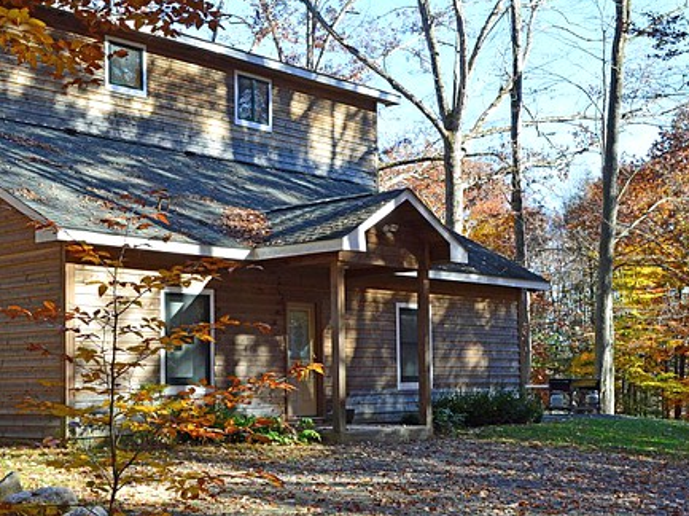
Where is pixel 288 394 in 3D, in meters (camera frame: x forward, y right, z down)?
(17.13, -0.98, 2.38)

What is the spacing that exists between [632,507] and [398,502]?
2.46m

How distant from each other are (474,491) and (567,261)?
31370 mm

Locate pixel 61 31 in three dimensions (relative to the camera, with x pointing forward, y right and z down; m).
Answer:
(17.95, -5.21, -4.18)

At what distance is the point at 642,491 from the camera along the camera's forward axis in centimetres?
1145

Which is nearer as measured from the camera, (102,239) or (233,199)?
(102,239)

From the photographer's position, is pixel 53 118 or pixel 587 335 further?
pixel 587 335

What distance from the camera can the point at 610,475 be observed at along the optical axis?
12.7 metres

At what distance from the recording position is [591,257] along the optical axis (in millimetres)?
35366

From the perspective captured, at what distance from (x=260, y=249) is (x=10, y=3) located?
873 cm

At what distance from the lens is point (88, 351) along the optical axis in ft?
17.3

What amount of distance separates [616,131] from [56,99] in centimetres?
1584

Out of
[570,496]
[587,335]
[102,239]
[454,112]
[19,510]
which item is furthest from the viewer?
[587,335]

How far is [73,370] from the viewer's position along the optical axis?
13.3 meters

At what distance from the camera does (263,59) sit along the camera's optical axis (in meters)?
21.0

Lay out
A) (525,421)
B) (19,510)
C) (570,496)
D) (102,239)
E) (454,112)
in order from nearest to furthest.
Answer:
(19,510), (570,496), (102,239), (525,421), (454,112)

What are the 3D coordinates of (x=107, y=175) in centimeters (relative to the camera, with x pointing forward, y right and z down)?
(1594, -388, -134)

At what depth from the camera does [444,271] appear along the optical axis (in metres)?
19.0

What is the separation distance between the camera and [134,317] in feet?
46.0

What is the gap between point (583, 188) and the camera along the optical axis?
38.5m

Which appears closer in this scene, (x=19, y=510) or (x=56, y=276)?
(x=19, y=510)

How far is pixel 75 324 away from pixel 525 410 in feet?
34.1

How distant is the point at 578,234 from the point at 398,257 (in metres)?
22.0
